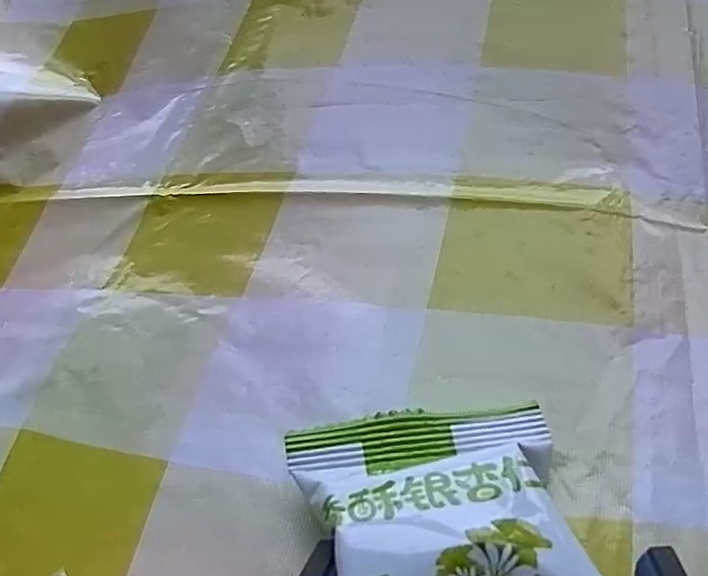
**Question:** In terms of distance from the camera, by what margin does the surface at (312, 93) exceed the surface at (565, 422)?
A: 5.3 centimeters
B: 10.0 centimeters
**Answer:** B

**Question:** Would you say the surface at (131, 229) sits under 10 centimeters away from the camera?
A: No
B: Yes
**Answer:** A

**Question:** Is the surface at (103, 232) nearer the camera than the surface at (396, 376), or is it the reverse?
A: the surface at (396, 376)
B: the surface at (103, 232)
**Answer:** A

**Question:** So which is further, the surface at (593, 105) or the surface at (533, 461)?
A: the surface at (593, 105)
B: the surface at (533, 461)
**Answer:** A

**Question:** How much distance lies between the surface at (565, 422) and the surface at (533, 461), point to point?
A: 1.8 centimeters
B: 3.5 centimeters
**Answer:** A

